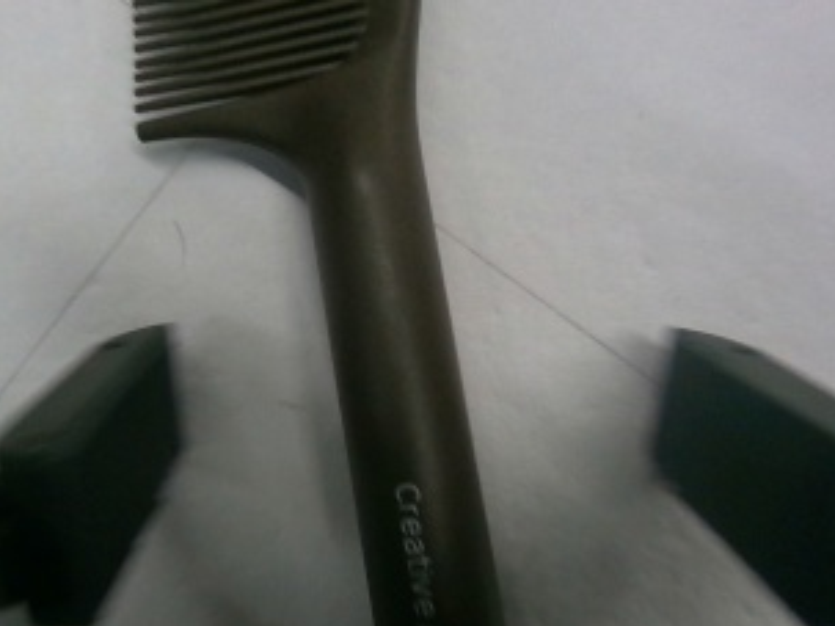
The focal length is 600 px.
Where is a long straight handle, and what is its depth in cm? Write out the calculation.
Pixel: (395, 357)
Edges: (342, 410), (462, 390)
Size in the image = sqrt((462 - 342)^2 + (410 - 390)^2) = 122 px
True size: about 1.8 cm
Depth = focal length * true size / size in the image = 600 * 1.8 / 122 = 8.9 cm
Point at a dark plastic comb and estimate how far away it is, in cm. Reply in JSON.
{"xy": [276, 75], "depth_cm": 9.8}
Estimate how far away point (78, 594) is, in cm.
5.9
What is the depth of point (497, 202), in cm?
10.3
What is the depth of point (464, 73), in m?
0.104
